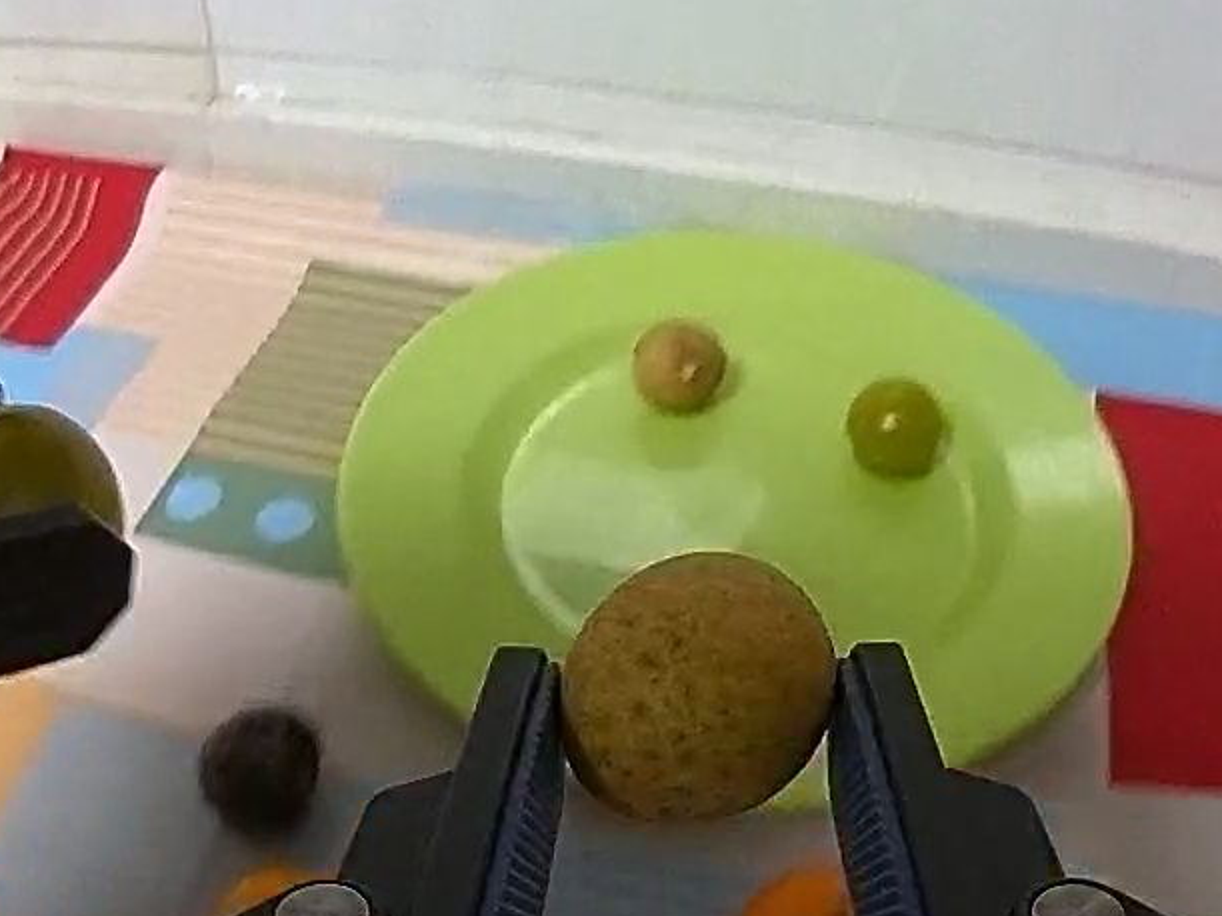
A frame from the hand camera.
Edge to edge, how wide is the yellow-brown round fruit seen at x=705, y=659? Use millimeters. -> It's about 24 mm across.
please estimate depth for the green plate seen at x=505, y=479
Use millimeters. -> 348 mm from the camera.
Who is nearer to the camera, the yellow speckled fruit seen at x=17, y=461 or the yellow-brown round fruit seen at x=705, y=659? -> Going with the yellow-brown round fruit.
